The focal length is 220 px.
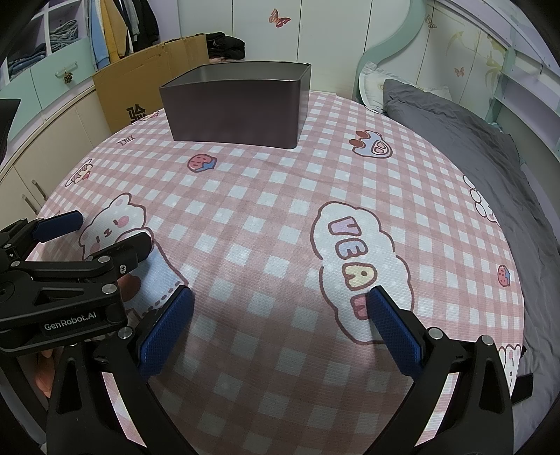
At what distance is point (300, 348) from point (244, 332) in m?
0.029

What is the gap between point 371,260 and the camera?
0.125m

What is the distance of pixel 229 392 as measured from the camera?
0.080 m

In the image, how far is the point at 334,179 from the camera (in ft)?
0.554

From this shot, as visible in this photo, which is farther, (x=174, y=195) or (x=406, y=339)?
(x=174, y=195)

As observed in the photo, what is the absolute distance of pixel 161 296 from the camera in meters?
0.109

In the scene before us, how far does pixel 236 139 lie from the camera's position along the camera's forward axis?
7.80 inches

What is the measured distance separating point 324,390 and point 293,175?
0.150 m

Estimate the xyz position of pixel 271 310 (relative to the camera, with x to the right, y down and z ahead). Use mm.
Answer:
(-4, 43, 107)

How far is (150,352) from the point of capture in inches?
2.27

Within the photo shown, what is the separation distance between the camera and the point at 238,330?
101mm

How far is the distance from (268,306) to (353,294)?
47mm

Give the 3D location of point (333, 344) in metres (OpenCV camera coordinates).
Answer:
(0.027, 0.059, 0.096)

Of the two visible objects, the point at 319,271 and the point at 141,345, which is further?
the point at 319,271

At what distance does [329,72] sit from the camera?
3.481 ft

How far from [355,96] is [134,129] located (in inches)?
50.46

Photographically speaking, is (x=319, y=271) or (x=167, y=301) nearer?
(x=167, y=301)

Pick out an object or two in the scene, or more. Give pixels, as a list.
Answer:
- grey duvet (465,140)
